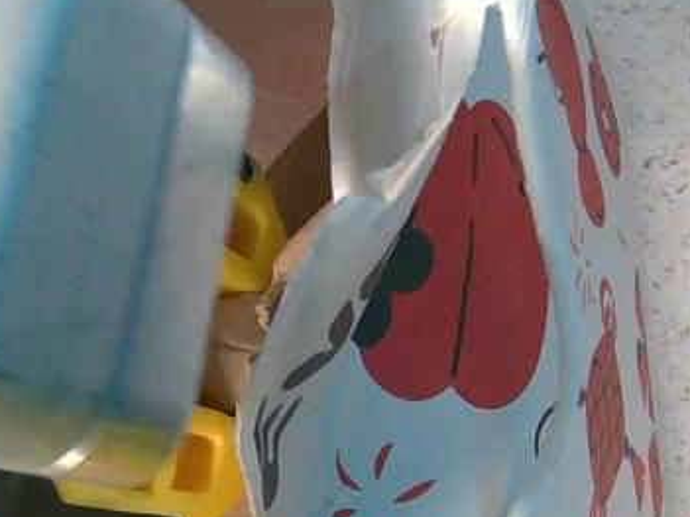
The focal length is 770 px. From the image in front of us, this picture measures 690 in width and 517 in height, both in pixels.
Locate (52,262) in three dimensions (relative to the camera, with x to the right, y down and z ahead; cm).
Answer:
(-1.9, 0.0, 4.8)

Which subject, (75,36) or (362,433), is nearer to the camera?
(75,36)

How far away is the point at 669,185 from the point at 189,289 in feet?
0.972

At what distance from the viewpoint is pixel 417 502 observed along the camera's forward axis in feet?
0.405

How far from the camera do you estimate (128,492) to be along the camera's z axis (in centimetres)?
12.1

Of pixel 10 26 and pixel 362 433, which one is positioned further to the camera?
pixel 362 433

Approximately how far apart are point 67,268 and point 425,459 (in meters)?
0.090

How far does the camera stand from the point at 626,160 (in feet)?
1.062

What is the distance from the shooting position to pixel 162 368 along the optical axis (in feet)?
0.185

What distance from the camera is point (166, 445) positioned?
5.8cm

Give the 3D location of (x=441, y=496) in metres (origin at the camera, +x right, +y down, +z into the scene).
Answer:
(0.016, 0.040, 0.129)

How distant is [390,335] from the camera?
4.90 inches

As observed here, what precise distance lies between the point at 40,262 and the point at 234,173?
0.022 m

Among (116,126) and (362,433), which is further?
(362,433)

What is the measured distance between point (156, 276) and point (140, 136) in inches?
0.41

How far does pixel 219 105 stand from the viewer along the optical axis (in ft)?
0.212

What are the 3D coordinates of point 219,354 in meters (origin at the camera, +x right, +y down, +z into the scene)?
(-0.025, 0.019, 0.148)

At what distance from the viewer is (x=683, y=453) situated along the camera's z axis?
307 mm

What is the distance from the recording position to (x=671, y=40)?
32.6 centimetres
